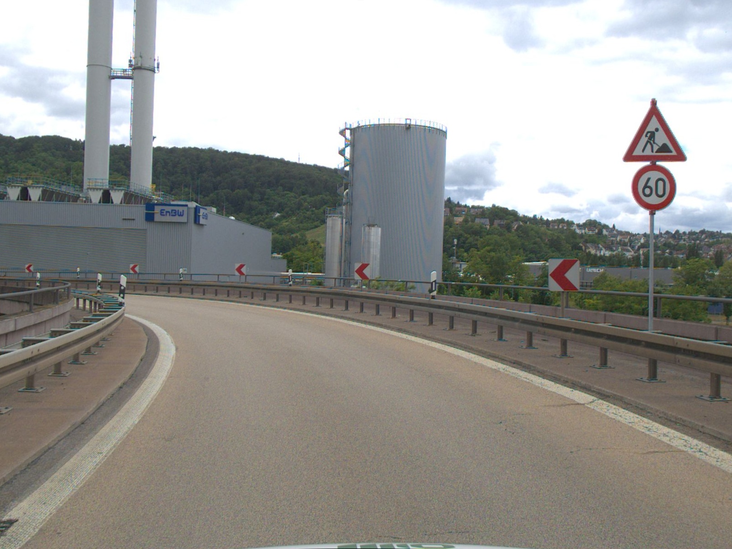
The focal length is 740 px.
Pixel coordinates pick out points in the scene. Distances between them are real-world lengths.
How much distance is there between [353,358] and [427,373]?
7.33 ft

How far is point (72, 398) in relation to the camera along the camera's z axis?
8.53 m

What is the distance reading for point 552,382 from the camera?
9.91m

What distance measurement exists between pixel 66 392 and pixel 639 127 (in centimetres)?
809

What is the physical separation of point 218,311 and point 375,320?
871 centimetres

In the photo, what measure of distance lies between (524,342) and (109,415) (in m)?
8.50

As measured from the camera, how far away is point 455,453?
245 inches

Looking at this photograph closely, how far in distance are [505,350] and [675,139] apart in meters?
4.73

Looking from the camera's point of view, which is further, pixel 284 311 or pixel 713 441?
pixel 284 311

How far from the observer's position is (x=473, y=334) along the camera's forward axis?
52.2ft

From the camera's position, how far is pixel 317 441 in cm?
677

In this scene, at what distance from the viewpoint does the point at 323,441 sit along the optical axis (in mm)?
6823

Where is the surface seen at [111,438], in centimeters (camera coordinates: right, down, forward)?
(-241, 148, 696)

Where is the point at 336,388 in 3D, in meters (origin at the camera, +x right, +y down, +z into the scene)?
(-0.39, 1.43, 9.74)

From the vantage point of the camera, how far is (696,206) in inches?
373

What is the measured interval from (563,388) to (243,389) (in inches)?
165

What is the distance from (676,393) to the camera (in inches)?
337

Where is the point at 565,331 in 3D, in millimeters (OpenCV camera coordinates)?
(3081, 849, 11445)

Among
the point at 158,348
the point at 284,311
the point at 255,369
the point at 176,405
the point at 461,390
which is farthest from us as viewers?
the point at 284,311

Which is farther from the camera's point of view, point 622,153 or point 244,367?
point 244,367

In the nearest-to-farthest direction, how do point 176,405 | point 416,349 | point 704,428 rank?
1. point 704,428
2. point 176,405
3. point 416,349

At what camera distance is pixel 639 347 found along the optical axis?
9413mm

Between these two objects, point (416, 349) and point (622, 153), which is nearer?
point (622, 153)
